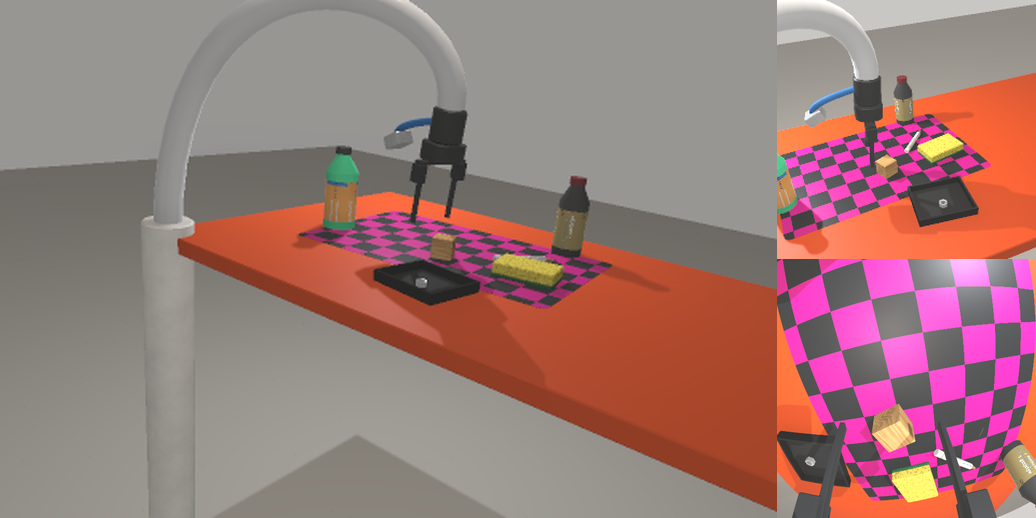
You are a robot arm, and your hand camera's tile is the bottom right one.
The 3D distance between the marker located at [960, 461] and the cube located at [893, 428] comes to 0.16 meters.
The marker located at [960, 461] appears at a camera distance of 0.25 meters.
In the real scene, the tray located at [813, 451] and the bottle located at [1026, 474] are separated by 0.37 meters, point to point.
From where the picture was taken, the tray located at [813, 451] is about 0.23 meters away.
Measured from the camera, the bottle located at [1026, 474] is 0.20 meters away.
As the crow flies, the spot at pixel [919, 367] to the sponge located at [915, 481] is 0.19 meters.
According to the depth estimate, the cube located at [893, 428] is 0.17 meters from the camera.
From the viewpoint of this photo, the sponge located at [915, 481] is 0.25 meters away.
